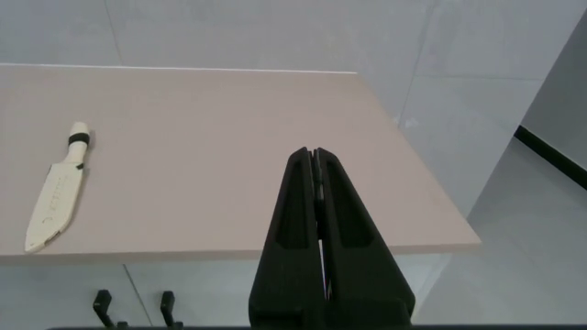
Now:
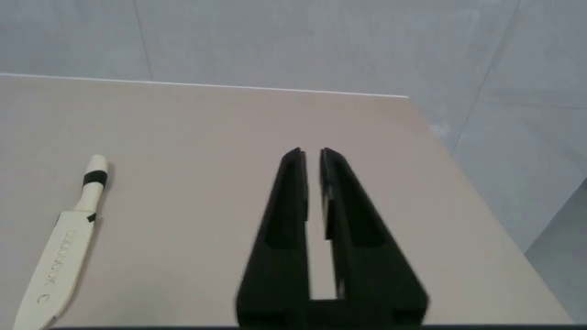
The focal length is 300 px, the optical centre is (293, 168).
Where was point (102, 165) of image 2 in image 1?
[84, 129]
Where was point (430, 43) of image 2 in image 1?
[370, 24]
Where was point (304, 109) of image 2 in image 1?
[262, 81]
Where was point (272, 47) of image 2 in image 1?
[232, 33]
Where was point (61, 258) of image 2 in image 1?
[58, 194]
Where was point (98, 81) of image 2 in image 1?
[71, 68]
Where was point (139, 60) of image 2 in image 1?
[108, 50]
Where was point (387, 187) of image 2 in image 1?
[331, 133]
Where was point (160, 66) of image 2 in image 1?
[128, 56]
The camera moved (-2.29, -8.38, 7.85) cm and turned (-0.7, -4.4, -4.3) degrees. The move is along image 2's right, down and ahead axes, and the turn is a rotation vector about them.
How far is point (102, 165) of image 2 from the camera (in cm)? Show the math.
In image 1: (84, 129)
Lens distortion: small
Corrected for the turn = (84, 129) rotated by (0.7, 4.4, 4.3) degrees = (120, 113)
Disparity in y = 113 - 165 = -52 px
Pixels from centre = 113 - 168 = -55 px
Depth = (focal length * move down - pixels from centre * move ahead) / disparity = (300 * (-8.38) - (-55) * 7.85) / (-52) = (-2514 - (-431.75)) / (-52) = -2082.25 / (-52) = 40.0 cm
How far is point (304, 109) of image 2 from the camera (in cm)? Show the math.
In image 1: (262, 81)
Lens distortion: small
Corrected for the turn = (262, 81) rotated by (0.7, 4.4, 4.3) degrees = (292, 76)
Disparity in y = 76 - 109 = -33 px
Pixels from centre = 76 - 168 = -92 px
Depth = (focal length * move down - pixels from centre * move ahead) / disparity = (300 * (-8.38) - (-92) * 7.85) / (-33) = (-2514 - (-722.2)) / (-33) = -1791.8 / (-33) = 54.3 cm
